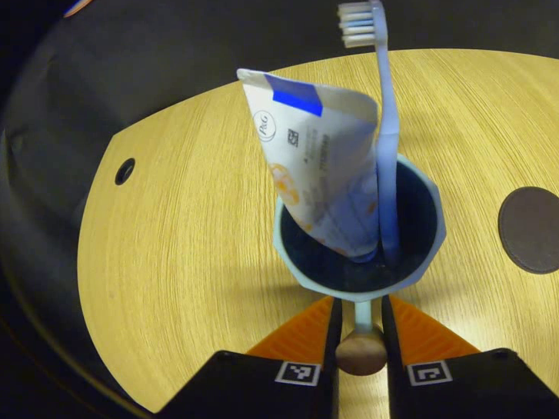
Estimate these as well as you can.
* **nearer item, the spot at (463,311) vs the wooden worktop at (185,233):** the spot at (463,311)
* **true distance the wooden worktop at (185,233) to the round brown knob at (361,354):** 27.2 cm
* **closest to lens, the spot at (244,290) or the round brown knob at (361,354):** the round brown knob at (361,354)
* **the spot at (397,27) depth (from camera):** 23.8 cm
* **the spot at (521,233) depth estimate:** 15.1 cm
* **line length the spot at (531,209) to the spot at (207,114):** 50.6 cm
